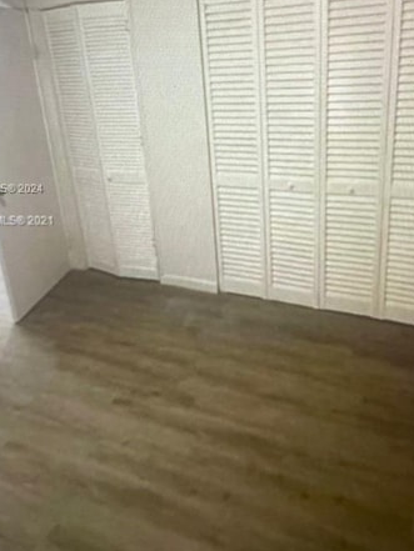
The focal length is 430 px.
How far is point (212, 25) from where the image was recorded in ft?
7.56

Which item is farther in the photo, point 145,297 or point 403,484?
point 145,297

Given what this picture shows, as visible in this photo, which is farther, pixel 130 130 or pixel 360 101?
pixel 130 130

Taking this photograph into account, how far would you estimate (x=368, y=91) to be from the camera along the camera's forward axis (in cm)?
200

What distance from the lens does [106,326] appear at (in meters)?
2.96

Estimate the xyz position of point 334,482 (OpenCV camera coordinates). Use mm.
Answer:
(502, 760, 1753)

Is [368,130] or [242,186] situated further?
[242,186]

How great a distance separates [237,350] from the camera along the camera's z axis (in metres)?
2.55

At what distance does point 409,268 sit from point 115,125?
2135 millimetres

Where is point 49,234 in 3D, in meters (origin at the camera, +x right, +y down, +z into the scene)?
(-1.13, -0.35, 3.43)

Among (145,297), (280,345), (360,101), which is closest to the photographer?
(360,101)

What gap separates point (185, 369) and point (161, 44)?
1909mm

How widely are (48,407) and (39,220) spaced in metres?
1.44

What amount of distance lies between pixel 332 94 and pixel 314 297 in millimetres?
1275

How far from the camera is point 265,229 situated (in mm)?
2709

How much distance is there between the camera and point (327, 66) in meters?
2.06

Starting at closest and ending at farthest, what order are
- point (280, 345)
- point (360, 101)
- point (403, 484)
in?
point (403, 484) → point (360, 101) → point (280, 345)

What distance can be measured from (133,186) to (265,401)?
5.75 feet

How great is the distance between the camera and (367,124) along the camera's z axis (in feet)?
6.84

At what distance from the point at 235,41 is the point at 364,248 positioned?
1417 mm

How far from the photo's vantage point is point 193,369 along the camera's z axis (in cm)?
248

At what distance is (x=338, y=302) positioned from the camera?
8.72 feet

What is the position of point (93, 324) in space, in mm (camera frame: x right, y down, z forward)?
(-683, 264, 3005)
